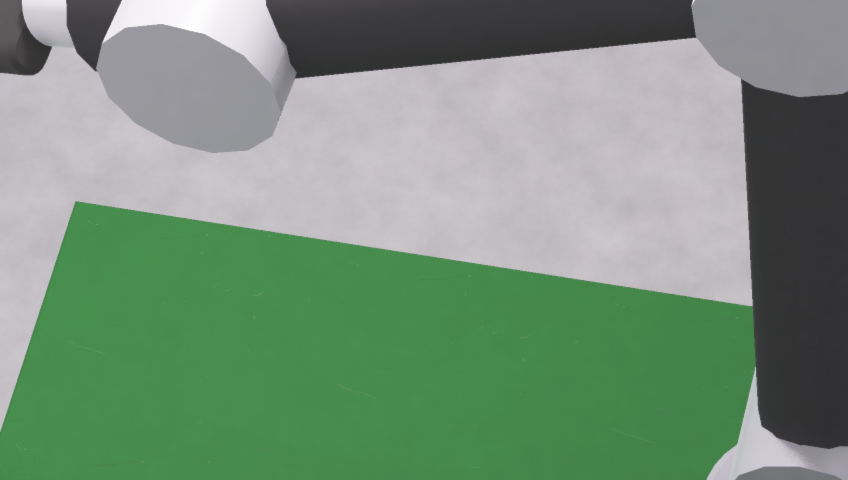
What's the camera depth reading for the surface at (143,80)? Give it in feet. 3.7
What's the camera depth reading for the surface at (768,470)? Give it in feet. 4.5
What's the camera depth reading for the surface at (429,62)? Give it in feet. 3.7
What's the camera depth reading for the surface at (365,237)? Give it in feet. 8.1
What's the camera depth reading for the surface at (844,295)? Give it in feet. 4.1
What's the camera depth reading for the surface at (173,69)? Give it in feet. 3.7
From this vantage point, how far off is the surface at (747,429)? Give it in feet. 4.6
